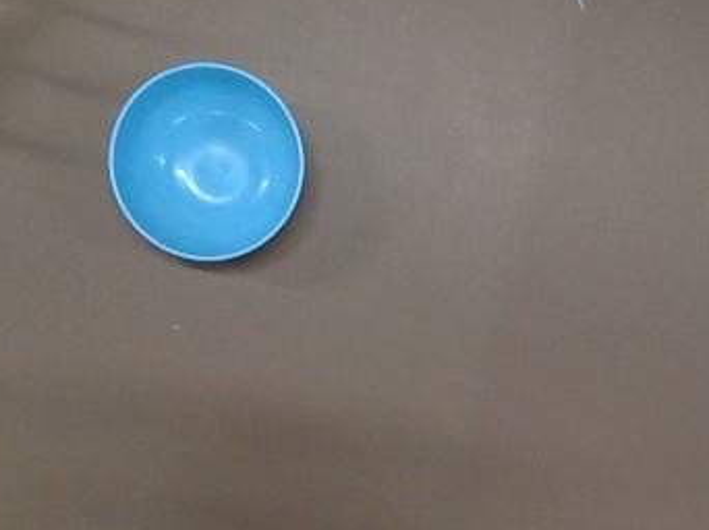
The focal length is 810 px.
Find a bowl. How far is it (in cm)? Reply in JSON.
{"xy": [206, 158], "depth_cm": 58.6}
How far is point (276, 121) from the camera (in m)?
0.57
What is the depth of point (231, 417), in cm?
62.4
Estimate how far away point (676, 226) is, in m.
0.61
